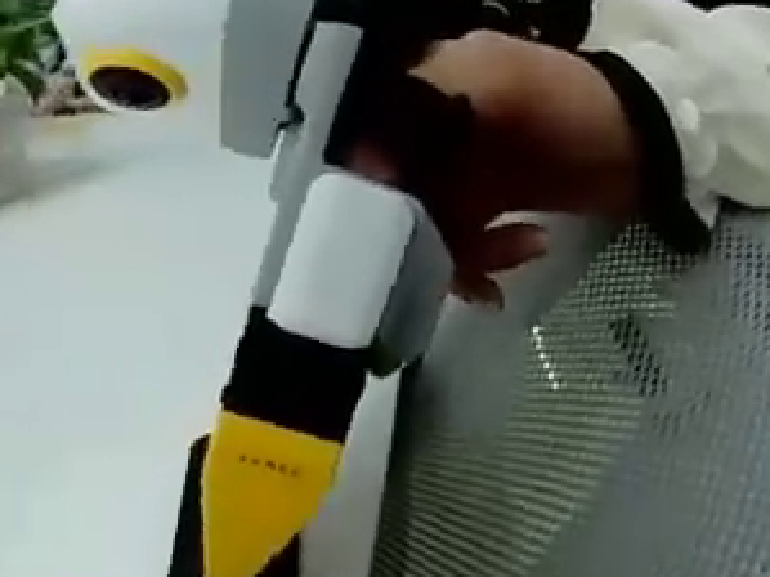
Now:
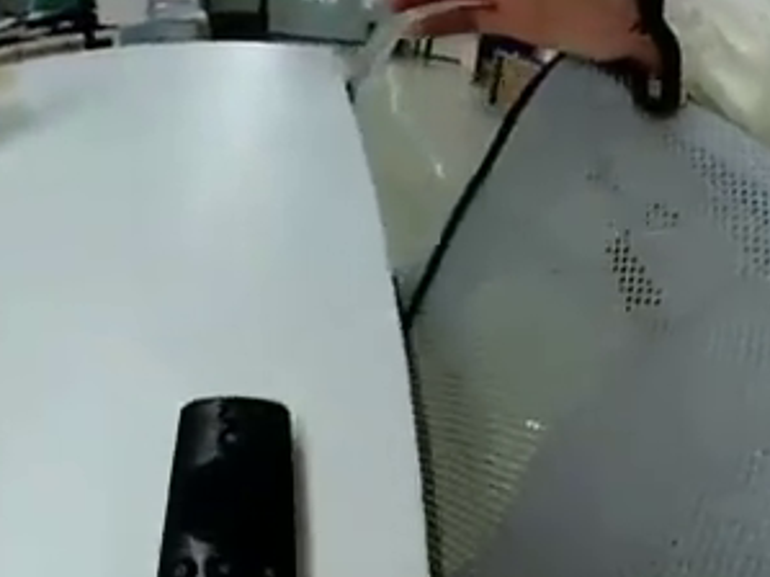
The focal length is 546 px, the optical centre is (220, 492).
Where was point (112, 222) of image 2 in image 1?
[149, 277]
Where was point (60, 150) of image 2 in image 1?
[122, 203]
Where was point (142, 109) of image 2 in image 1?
[211, 172]
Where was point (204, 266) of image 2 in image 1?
[223, 328]
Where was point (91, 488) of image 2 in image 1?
[59, 521]
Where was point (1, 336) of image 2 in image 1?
[19, 370]
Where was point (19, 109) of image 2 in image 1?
[97, 158]
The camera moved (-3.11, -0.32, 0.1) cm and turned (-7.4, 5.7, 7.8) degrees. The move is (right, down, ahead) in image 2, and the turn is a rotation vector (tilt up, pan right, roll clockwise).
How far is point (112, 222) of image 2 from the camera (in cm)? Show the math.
In image 1: (149, 277)
Lens distortion: too large to triangulate
Depth ≈ 29.8 cm
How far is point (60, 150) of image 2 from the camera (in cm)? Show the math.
In image 1: (122, 203)
Lens distortion: too large to triangulate
Depth ≈ 40.7 cm
